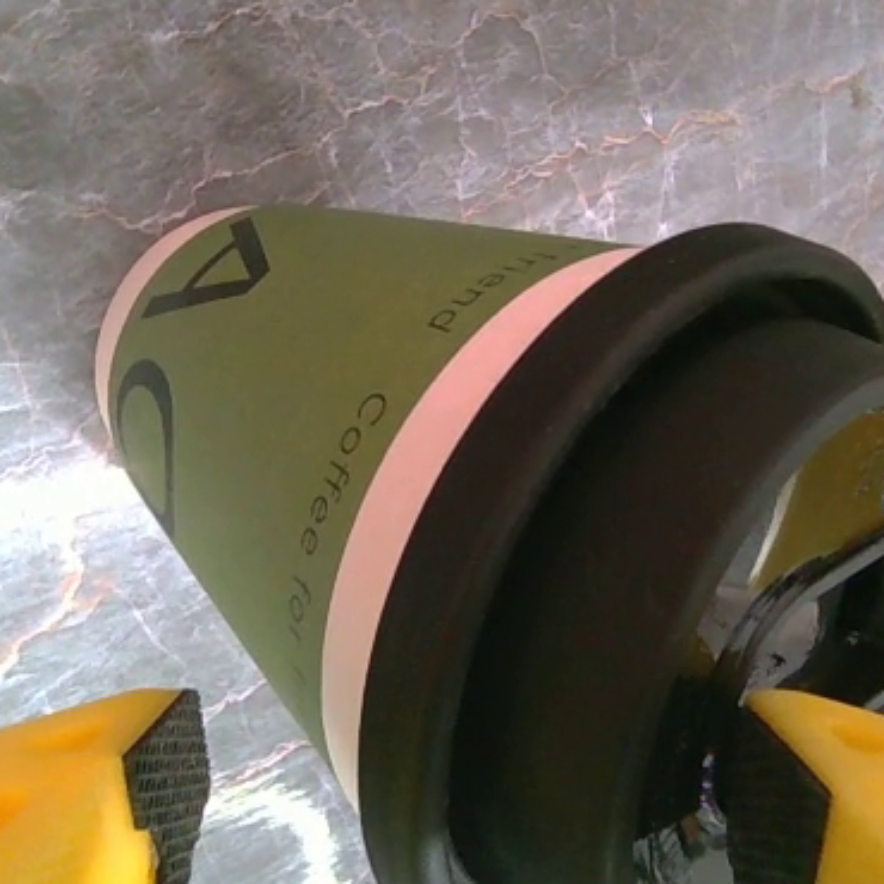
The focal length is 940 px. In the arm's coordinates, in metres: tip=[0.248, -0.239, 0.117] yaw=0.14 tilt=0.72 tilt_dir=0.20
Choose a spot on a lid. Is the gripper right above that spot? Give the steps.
Lid: pixel (655, 598)
Where the gripper would land: (461, 732)
Error right in the image: about 0.006 m
Error up in the image: about 0.023 m
Image right, in the arm's axes = (cos(yaw), sin(yaw)) = (cos(0.14), sin(0.14)) = (0.990, 0.140)
Image up, in the arm's axes = (-sin(yaw), cos(yaw)) = (-0.140, 0.990)
Move = error right * image right + error up * image up = 0.006 * (0.990, 0.140) + 0.023 * (-0.140, 0.990) = (0.003, 0.024) m
New position = tip + move = (0.248, -0.239) + (0.003, 0.024) = (0.251, -0.215) m
Length of the move = sqrt(0.003^2 + 0.024^2) = 0.024 m
Lined up (within 0.02 m)? 0.024 >= 0.02, so no
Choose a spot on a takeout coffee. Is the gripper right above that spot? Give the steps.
Takeout coffee: pixel (342, 407)
Where the gripper would land: (461, 732)
Error right in the image: about 0.002 m
Error up in the image: about 0.028 m
Image right, in the arm's axes = (cos(yaw), sin(yaw)) = (cos(0.14), sin(0.14)) = (0.990, 0.140)
Image up, in the arm's axes = (-sin(yaw), cos(yaw)) = (-0.140, 0.990)
Move = error right * image right + error up * image up = 0.002 * (0.990, 0.140) + 0.028 * (-0.140, 0.990) = (-0.002, 0.028) m
New position = tip + move = (0.248, -0.239) + (-0.002, 0.028) = (0.246, -0.211) m
Length of the move = sqrt((-0.002)^2 + 0.028^2) = 0.028 m
Lined up (within 0.02 m)? 0.028 >= 0.02, so no
